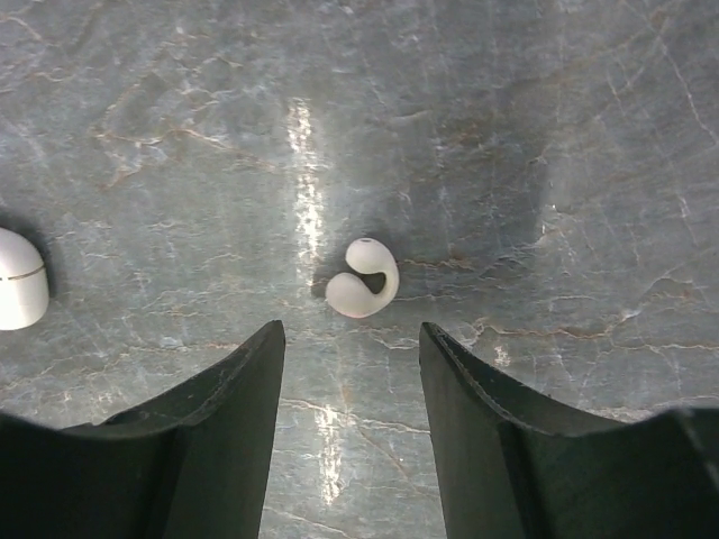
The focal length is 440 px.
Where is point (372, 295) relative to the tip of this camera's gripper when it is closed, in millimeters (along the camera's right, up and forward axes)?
(7, 12, 10)

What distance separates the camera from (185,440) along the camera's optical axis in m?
0.062

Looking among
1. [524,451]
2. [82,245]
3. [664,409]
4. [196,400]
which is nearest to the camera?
[524,451]

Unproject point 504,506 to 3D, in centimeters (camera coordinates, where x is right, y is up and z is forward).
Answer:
(2.2, -3.6, 6.6)

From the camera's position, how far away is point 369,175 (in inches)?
5.72

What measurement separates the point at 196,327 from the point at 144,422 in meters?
0.122

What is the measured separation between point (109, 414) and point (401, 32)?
0.219m

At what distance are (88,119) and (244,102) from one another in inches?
2.54

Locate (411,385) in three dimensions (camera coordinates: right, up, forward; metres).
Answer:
(0.021, -0.045, 0.171)

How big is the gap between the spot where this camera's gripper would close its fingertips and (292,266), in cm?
3.5

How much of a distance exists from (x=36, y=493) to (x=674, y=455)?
5.4cm

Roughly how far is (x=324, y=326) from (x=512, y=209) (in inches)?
3.19

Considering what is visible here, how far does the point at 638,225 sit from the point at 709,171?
2.2 cm

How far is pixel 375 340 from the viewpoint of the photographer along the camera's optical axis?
0.550ft

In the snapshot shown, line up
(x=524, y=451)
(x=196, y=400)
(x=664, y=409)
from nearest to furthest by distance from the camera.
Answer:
1. (x=524, y=451)
2. (x=196, y=400)
3. (x=664, y=409)

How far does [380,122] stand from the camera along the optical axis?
0.453 feet

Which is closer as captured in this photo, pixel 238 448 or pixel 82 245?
pixel 238 448

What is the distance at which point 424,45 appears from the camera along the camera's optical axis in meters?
0.127

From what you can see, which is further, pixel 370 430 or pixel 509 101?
pixel 370 430

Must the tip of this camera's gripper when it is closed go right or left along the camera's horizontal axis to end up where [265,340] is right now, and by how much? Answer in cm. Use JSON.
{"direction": "left", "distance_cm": 2.4}

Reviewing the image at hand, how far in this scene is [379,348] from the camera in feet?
0.553

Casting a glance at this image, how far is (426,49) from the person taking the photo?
0.128m

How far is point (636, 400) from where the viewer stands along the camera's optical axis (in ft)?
0.498

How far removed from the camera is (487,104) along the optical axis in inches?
5.09

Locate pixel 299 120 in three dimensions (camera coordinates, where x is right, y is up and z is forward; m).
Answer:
(-0.019, 0.049, 0.144)

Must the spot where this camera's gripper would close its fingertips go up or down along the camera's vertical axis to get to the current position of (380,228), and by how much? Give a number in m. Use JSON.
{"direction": "up", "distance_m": 0.035}
